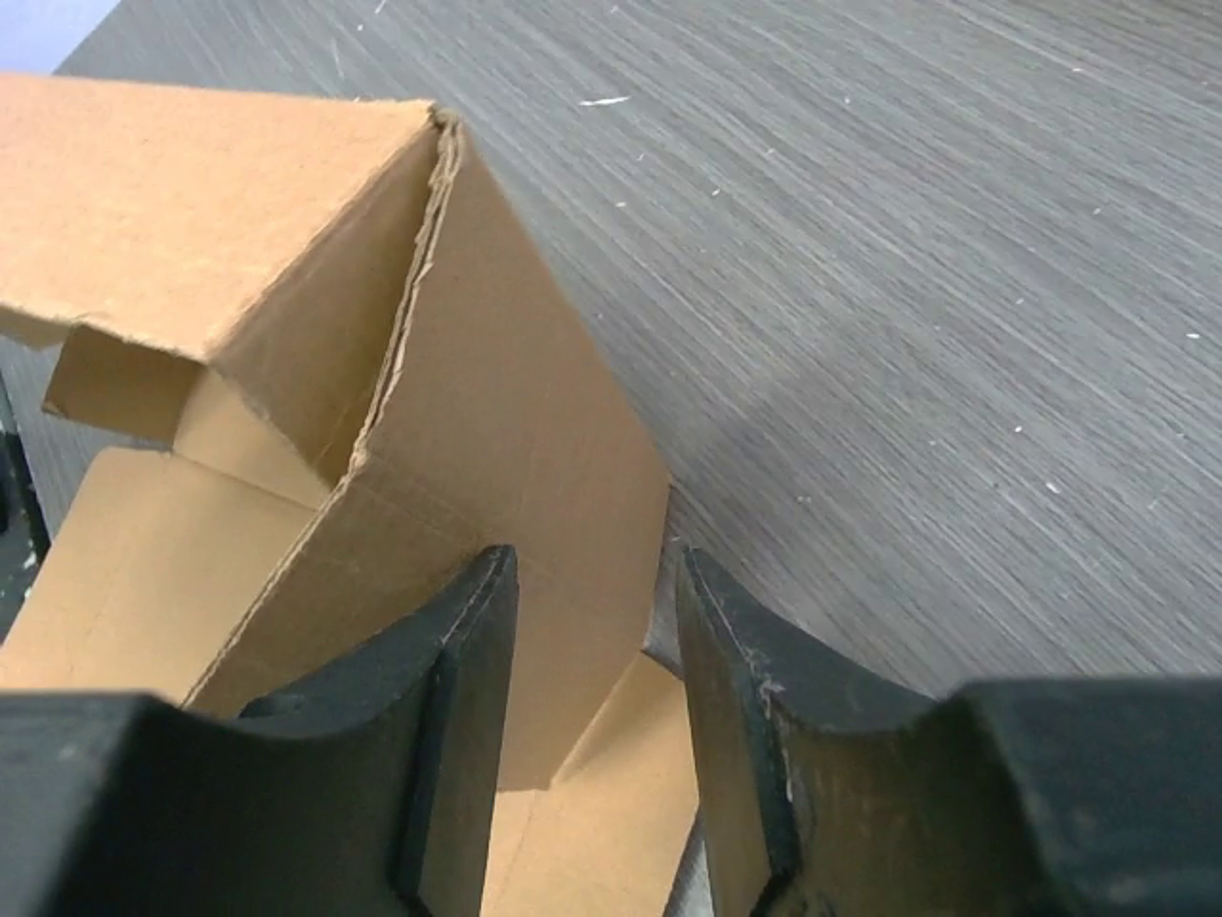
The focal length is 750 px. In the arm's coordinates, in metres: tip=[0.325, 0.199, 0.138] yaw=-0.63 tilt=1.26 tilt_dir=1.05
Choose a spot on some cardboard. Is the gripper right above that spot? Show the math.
Cardboard: pixel (294, 291)
Spot straight below the gripper: (708, 640)
Gap right in the picture ≈ -0.020 m
Gap up in the picture ≈ 0.024 m
Picture right, in the arm's axes = (cos(yaw), sin(yaw)) = (cos(-0.63), sin(-0.63)) = (0.808, -0.589)
Picture up, in the arm's axes = (-sin(yaw), cos(yaw)) = (0.589, 0.808)
Move = gap right · picture right + gap up · picture up = -0.020 · (0.808, -0.589) + 0.024 · (0.589, 0.808) = (-0.002, 0.031) m
New position = tip + move = (0.325, 0.199) + (-0.002, 0.031) = (0.323, 0.230) m
Distance to move = √((-0.002)² + 0.031²) = 0.031 m
Lined up (within 0.02 m)? 0.031 ≥ 0.02, so no
